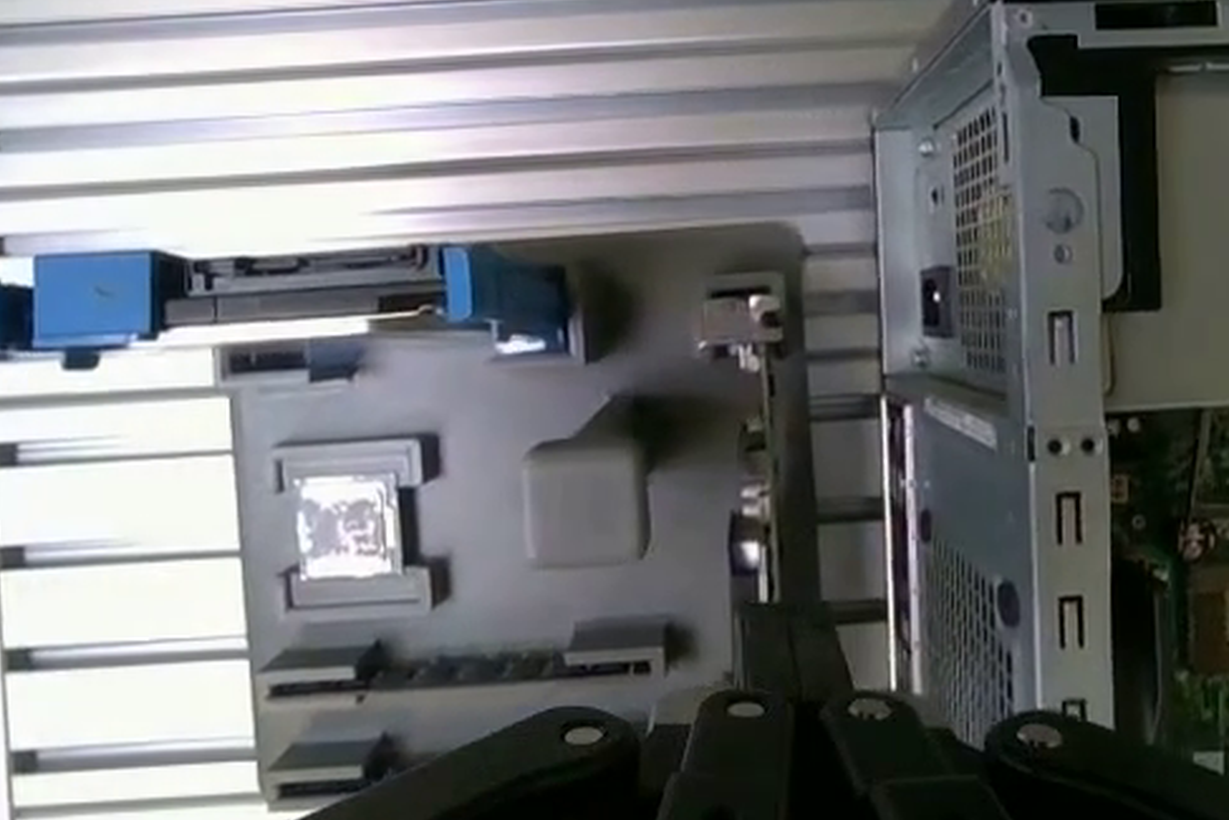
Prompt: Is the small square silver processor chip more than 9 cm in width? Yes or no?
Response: No

